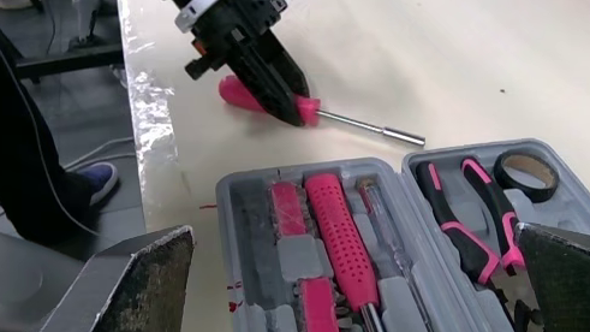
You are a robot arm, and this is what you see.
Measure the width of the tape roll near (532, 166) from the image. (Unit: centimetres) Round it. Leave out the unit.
4
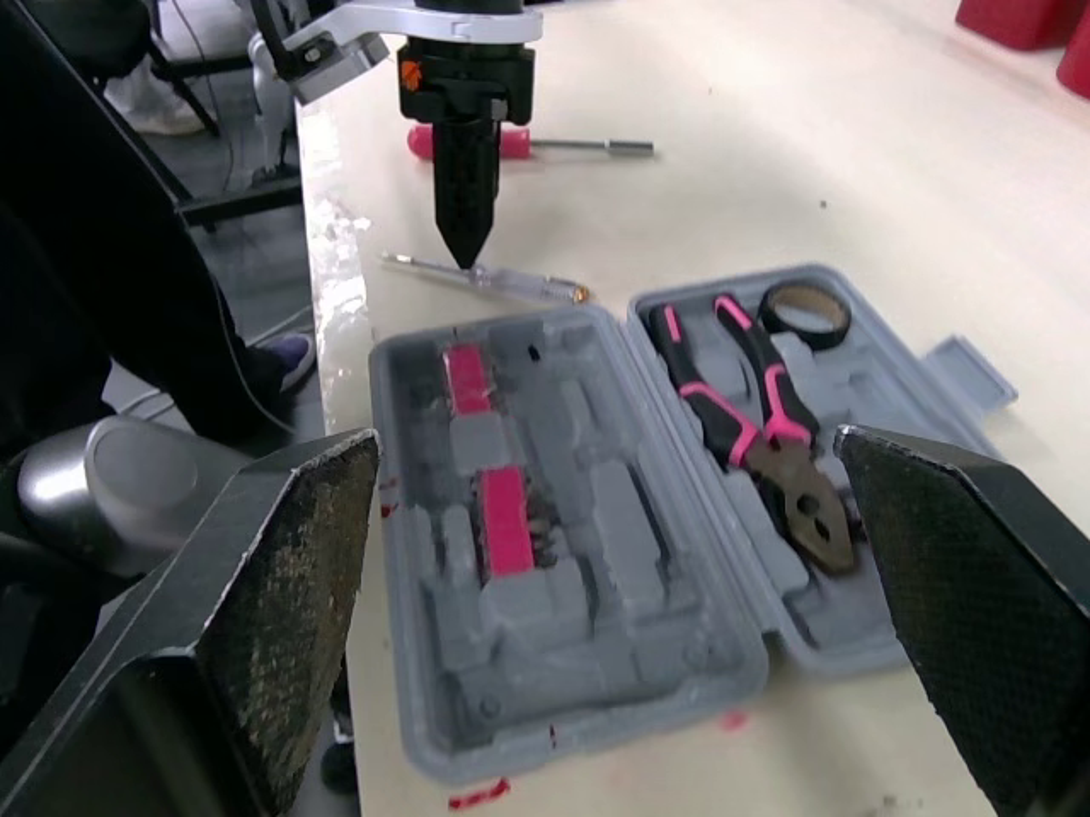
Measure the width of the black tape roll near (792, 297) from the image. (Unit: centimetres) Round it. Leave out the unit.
4
